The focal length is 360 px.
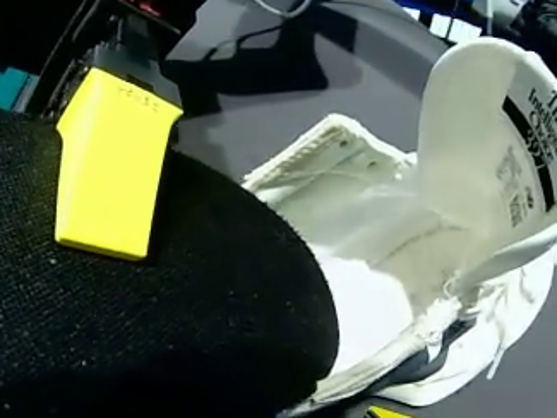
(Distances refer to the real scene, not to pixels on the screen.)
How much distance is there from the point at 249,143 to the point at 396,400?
0.219 m

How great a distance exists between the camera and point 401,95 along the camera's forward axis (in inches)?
14.58

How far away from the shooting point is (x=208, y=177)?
0.362 ft

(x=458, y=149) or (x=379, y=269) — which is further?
(x=379, y=269)

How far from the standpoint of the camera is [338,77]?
14.85 inches

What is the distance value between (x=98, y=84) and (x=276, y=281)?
0.072 m

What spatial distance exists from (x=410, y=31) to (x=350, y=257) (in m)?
0.480

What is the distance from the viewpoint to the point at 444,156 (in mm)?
123

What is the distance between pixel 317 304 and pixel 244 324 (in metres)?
0.039

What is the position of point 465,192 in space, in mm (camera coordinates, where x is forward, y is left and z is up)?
(129, -73, 9)

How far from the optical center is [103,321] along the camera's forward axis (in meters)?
0.058

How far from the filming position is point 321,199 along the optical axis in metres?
0.151

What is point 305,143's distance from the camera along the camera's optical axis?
123mm

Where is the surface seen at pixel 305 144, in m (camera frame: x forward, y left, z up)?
(0.123, -0.009, 0.022)

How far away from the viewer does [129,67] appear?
0.081 meters

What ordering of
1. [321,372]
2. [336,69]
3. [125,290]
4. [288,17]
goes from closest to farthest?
1. [125,290]
2. [321,372]
3. [336,69]
4. [288,17]

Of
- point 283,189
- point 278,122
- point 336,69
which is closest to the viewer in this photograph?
point 283,189

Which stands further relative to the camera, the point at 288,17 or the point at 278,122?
the point at 288,17

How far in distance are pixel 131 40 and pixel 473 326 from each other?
17.9cm

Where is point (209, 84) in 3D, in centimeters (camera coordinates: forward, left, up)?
(35.3, 6.7, 12.9)

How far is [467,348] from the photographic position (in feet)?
0.494

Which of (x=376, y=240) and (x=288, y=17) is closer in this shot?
(x=376, y=240)

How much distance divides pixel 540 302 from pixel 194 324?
20.6 centimetres
